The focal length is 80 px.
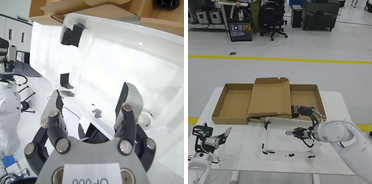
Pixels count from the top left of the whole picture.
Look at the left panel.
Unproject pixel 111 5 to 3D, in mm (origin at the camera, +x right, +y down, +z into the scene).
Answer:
(28, -130, 110)

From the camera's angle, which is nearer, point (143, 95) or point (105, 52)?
point (143, 95)

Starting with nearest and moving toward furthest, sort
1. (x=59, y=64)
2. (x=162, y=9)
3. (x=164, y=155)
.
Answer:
1. (x=162, y=9)
2. (x=164, y=155)
3. (x=59, y=64)

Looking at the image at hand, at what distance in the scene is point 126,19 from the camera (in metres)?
0.141

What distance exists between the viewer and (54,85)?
0.273 meters

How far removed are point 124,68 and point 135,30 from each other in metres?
0.112

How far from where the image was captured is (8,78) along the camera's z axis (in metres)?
0.310

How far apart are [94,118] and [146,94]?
14.4cm

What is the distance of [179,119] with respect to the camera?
167mm

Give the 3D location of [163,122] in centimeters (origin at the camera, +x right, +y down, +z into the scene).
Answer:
(17.4, 7.5, 18.8)

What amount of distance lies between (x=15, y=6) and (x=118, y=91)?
4.821 feet

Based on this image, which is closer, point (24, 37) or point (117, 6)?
point (117, 6)

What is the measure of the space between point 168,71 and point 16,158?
6259mm

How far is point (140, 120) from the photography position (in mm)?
220

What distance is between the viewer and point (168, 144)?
0.189 m

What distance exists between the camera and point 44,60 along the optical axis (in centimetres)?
43.7

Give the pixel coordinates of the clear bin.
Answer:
[144, 57]

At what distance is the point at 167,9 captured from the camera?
132 millimetres
